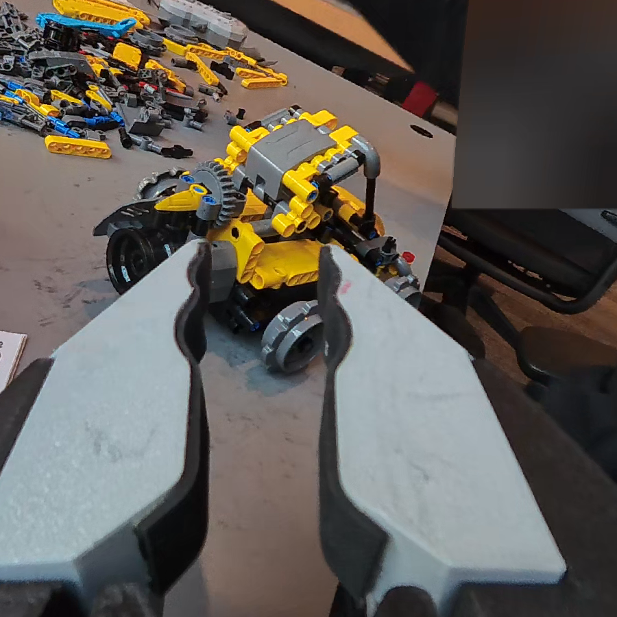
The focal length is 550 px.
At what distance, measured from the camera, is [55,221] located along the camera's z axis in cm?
27.6

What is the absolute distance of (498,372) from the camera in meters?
0.10

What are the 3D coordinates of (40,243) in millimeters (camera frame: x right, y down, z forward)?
(-131, -32, 258)

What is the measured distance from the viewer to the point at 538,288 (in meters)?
1.38

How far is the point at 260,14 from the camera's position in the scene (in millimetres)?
855

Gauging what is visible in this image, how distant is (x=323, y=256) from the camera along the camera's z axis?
125 millimetres

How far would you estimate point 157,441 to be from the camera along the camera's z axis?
78 millimetres

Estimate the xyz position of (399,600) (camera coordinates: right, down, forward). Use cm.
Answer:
(1.0, 3.1, 6.1)

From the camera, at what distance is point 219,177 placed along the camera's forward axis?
22.3 cm

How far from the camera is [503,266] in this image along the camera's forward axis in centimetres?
140.3

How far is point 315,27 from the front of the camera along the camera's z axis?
2.745ft
